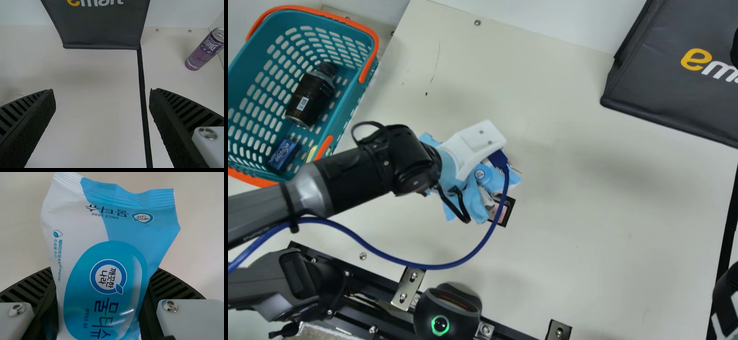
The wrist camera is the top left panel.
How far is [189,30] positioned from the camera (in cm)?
59.2

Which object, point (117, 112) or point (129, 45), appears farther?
point (129, 45)

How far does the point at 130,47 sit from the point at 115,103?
0.231 m

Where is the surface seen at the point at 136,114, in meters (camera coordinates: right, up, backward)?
(0.074, -0.097, -0.431)

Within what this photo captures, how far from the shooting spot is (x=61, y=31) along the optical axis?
0.472m

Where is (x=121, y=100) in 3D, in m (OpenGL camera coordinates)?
(0.030, -0.054, -0.451)

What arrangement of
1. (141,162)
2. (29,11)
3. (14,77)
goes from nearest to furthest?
(141,162) → (14,77) → (29,11)

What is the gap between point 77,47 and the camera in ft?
1.755

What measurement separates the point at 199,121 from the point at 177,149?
0.020 metres

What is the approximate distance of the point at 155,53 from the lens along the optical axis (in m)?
0.536

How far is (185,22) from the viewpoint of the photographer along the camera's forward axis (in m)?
0.579

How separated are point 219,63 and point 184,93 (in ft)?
0.677

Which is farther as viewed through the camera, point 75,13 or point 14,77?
point 14,77

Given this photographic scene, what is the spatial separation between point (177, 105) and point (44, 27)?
25.49 inches

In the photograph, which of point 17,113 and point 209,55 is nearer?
point 17,113

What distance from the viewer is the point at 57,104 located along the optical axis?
44.0 cm

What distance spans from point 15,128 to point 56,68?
0.462 m

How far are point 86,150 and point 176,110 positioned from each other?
14.32 inches

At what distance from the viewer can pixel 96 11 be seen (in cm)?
40.0

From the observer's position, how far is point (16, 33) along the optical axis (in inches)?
22.30

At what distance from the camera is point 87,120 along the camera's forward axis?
422 millimetres

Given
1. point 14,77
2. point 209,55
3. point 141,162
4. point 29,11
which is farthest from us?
point 29,11

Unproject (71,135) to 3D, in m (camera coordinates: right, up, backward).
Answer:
(-0.121, -0.151, -0.402)
